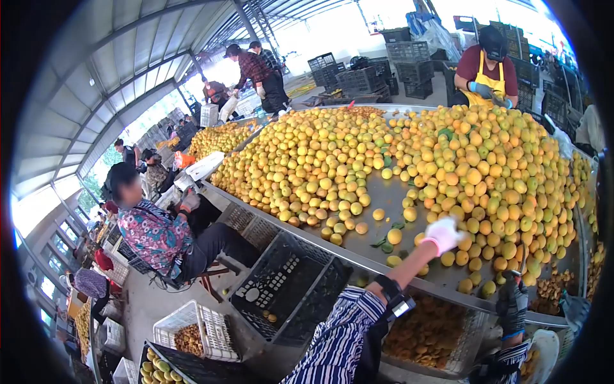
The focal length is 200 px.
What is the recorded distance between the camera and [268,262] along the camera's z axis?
91.4 cm

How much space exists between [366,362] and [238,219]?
1.284m

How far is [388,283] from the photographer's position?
346 millimetres

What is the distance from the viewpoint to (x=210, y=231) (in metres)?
0.816

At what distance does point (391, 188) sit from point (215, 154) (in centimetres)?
152.7

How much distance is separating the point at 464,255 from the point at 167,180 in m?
3.206

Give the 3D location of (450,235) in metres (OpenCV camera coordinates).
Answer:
(0.304, 0.082, 0.351)

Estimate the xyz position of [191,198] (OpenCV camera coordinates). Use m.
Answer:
(-0.660, 0.003, 0.921)

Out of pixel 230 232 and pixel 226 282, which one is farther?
pixel 226 282

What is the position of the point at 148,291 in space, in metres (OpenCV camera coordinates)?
(-1.645, 0.939, 1.280)

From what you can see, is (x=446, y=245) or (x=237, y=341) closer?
(x=446, y=245)

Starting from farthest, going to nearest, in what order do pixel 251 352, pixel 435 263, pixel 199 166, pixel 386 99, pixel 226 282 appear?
pixel 386 99 → pixel 199 166 → pixel 226 282 → pixel 251 352 → pixel 435 263

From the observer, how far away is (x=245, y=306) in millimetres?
797

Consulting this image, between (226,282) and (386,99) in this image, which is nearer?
(226,282)

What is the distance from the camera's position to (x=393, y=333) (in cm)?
63.3

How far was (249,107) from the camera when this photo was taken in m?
3.337

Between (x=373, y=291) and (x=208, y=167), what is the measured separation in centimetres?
158.5

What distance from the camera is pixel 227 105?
2.234 m

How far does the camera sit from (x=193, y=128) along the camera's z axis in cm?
317.0

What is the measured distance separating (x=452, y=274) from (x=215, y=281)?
56.16 inches

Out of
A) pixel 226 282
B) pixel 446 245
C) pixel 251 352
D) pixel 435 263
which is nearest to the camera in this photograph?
pixel 446 245

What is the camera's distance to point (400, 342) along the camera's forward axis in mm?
569

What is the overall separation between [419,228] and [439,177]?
19.5cm
